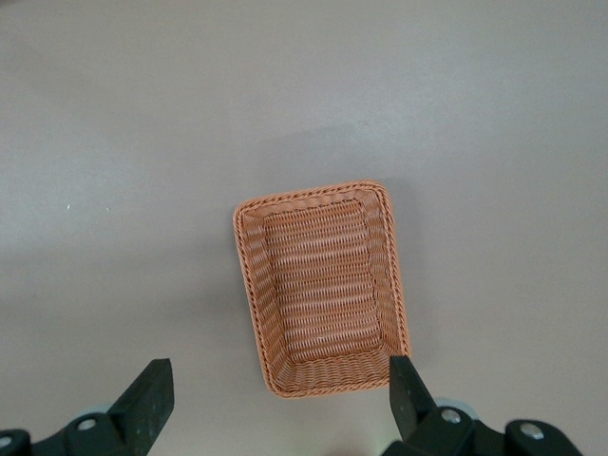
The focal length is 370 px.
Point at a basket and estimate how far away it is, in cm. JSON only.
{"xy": [317, 249], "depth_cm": 63.2}
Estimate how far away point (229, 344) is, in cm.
67.5
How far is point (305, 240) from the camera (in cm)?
63.1
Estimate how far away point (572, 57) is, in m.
0.56
